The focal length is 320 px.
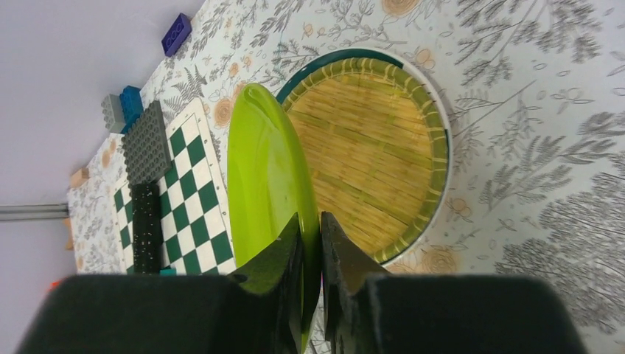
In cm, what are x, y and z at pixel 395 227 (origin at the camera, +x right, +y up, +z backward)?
(6.2, -3.6, -24.8)

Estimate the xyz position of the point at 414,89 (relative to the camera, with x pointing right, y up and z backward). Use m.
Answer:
(0.073, 0.067, -0.236)

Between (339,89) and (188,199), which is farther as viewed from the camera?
(188,199)

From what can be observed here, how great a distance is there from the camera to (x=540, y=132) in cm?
22.2

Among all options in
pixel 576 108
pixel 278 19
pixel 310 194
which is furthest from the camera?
pixel 278 19

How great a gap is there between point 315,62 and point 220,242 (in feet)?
0.86

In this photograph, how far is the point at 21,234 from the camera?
0.76 metres

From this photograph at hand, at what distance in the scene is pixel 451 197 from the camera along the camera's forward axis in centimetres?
25.6

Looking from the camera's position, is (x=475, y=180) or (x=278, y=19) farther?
(x=278, y=19)

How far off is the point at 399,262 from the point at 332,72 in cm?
17.8

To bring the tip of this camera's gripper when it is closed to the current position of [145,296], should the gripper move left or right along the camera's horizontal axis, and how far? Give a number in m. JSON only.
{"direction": "left", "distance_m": 0.017}

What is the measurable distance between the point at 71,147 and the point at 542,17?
799 millimetres

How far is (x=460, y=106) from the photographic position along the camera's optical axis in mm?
255

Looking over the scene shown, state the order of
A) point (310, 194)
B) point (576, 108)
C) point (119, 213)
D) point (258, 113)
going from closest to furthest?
point (310, 194) < point (258, 113) < point (576, 108) < point (119, 213)

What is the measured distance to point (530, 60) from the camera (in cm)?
22.8

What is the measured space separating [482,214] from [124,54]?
565 millimetres

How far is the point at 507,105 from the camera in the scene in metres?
0.23

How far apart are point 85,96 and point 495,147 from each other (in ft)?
2.11

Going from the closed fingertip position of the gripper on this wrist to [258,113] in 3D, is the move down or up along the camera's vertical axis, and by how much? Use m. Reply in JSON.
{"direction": "up", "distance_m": 0.057}

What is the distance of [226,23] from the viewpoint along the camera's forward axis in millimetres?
438

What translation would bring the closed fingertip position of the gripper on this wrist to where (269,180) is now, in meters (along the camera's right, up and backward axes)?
(-0.028, 0.018, -0.052)

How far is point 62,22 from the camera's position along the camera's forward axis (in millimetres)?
431

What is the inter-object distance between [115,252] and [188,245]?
0.25m

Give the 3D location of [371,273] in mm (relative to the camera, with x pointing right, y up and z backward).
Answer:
(14, -23, -78)

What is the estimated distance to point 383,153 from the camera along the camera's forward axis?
0.863 feet

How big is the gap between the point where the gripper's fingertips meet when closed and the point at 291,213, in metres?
0.03

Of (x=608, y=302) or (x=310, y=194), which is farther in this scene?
(x=608, y=302)
